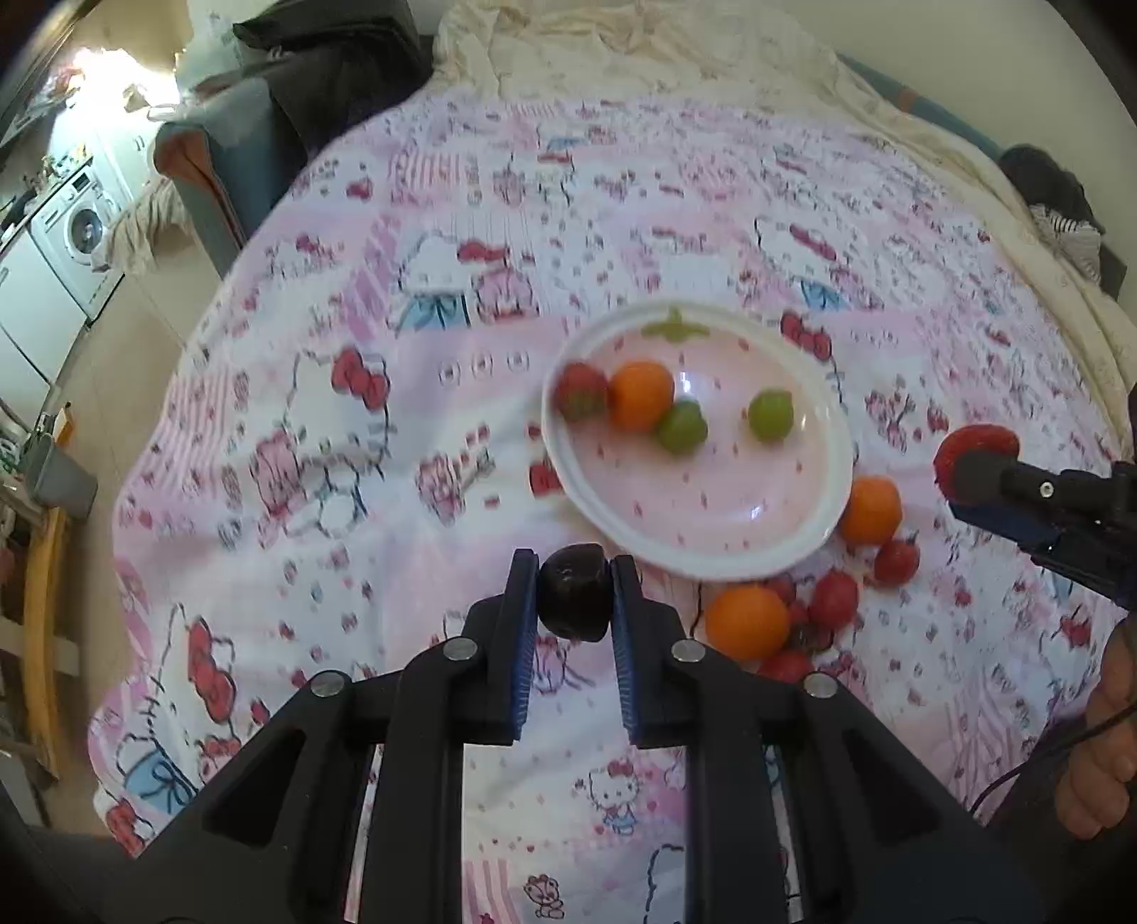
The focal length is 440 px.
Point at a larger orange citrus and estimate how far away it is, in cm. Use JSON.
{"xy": [748, 622], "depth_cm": 18.2}
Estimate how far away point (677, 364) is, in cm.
30.0
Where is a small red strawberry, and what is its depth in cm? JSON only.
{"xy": [580, 391], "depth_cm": 23.5}
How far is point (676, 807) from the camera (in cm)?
14.2
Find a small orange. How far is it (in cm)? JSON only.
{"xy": [642, 395], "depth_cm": 24.3}
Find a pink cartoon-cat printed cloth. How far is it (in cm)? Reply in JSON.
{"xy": [299, 441], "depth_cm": 23.2}
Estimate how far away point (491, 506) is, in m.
0.235
